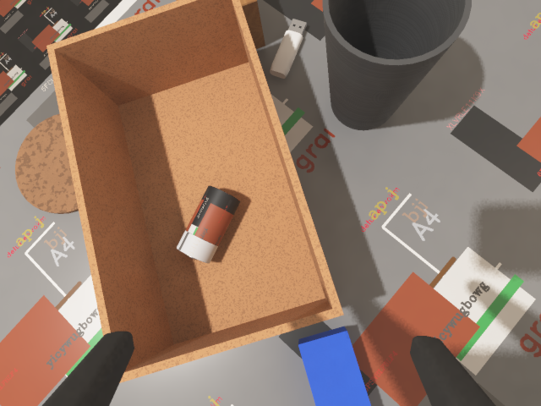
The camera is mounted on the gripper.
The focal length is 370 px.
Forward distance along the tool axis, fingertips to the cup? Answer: 7.7 inches
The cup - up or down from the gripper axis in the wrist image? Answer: up
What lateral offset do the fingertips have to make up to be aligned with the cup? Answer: right 3.0 inches
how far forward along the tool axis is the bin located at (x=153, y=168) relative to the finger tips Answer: 7.9 inches
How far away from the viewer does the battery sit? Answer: 10.0 inches
